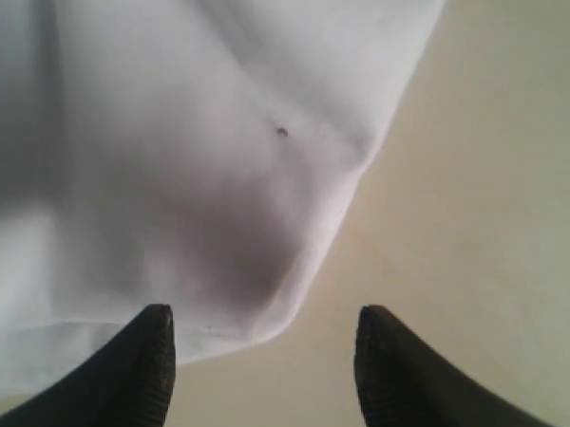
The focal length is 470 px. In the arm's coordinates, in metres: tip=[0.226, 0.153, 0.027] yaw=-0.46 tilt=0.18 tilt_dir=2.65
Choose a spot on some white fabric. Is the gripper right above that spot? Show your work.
White fabric: at (186, 149)
Going straight down, the gripper lands at: (280, 272)
Gap right in the picture: about -0.031 m
Gap up in the picture: about 0.038 m
Picture right, in the arm's axes = (cos(yaw), sin(yaw)) = (cos(-0.46), sin(-0.46)) = (0.896, -0.444)
Picture up, in the arm's axes = (-sin(yaw), cos(yaw)) = (0.444, 0.896)
Move = gap right * picture right + gap up * picture up = -0.031 * (0.896, -0.444) + 0.038 * (0.444, 0.896) = (-0.011, 0.048) m
Target = tip + move = (0.226, 0.153) + (-0.011, 0.048) = (0.215, 0.201) m
Distance to move = sqrt((-0.011)^2 + 0.048^2) = 0.049 m
Lined up (within 0.02 m)? 0.049 >= 0.02, so no
